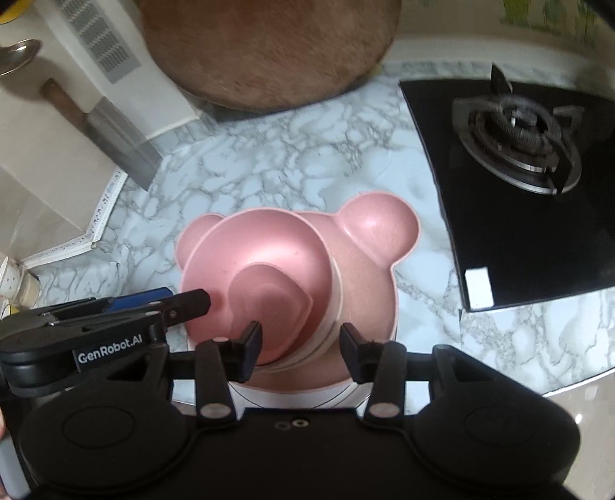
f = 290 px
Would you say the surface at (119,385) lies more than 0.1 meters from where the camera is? No.
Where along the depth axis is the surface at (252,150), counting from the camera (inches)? 16.9 inches.
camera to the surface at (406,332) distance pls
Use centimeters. 24.3 centimeters.
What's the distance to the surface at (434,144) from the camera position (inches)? 12.8 inches.
